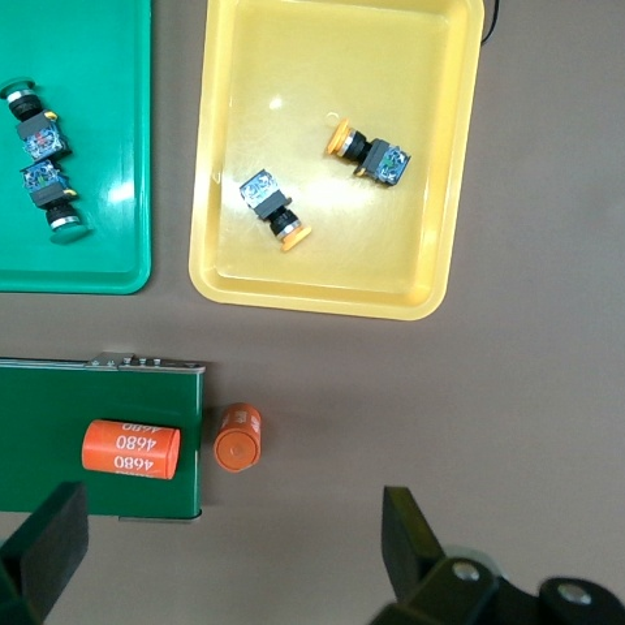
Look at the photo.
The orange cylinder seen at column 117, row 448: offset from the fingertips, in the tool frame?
left by 13.1cm, down by 9.9cm and forward by 29.5cm
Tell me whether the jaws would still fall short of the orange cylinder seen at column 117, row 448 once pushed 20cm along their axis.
yes
